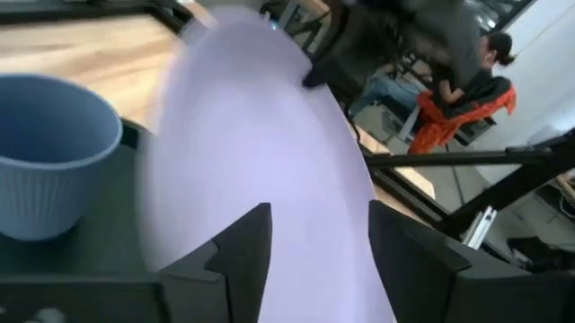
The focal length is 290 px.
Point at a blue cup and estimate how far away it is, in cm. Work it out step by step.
Location: (60, 124)
Edges: (61, 80), (61, 233)
Apparent span = 233 − 80 = 153 px
Actual span ≈ 11.7 cm
Depth = focal length × actual span ÷ apparent span = 290 × 11.7 ÷ 153 = 22.2 cm
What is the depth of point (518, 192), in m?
0.507
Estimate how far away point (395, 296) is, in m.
0.083
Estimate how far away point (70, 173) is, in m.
0.169
